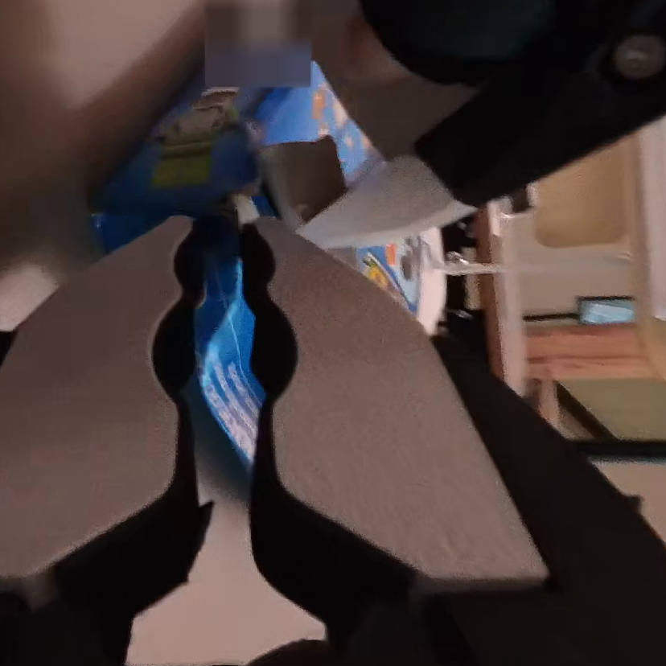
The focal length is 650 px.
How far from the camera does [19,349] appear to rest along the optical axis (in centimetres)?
8.6

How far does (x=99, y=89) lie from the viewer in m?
0.15

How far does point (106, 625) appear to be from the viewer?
0.07 meters

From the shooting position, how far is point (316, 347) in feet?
0.31

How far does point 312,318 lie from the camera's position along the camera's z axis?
10.0 cm

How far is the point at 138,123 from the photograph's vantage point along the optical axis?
17.2cm
